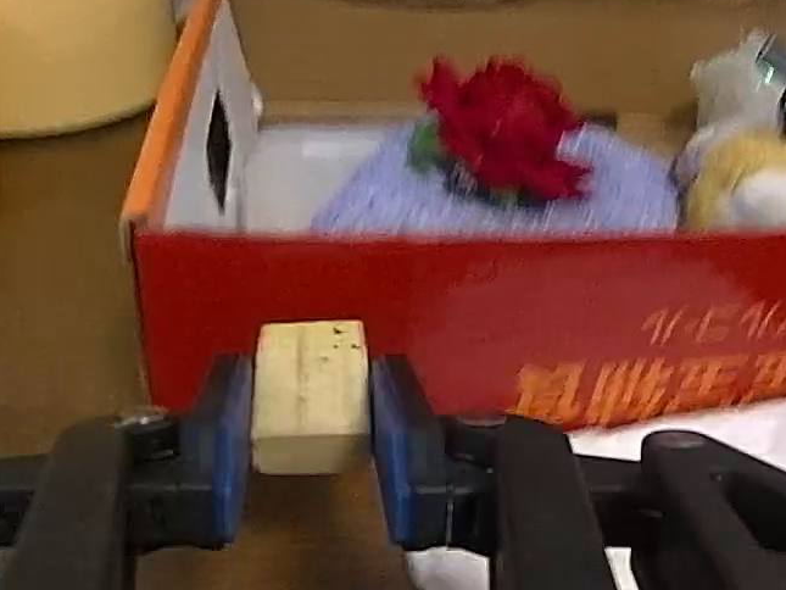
Which has fewer pixel columns between it and the image's left edge: the small tan block at (x=307, y=396) or the red fake flower at (x=501, y=127)?
the small tan block
If the red fake flower at (x=501, y=127) stays put and the small tan block at (x=307, y=396) is nudged so they touch, which way is the small tan block at (x=307, y=396) nudged, left or right, as the camera sees it?
right
If objects were handed over in order from the top of the image to the bottom, which of the red fake flower at (x=501, y=127) or the small tan block at (x=307, y=396) would be handed over last?
the small tan block
